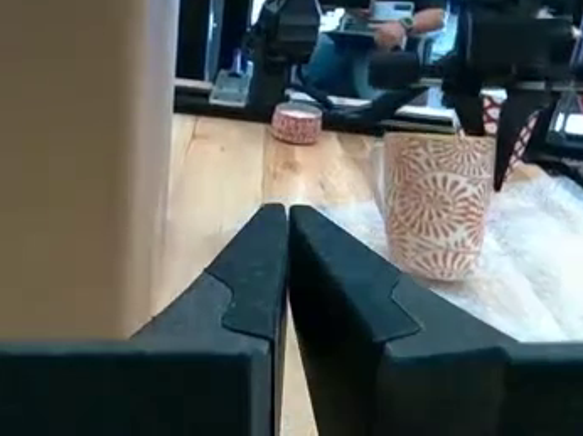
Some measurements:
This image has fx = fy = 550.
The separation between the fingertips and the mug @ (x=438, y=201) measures 12.6 inches.
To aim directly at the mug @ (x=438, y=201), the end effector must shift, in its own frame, down.
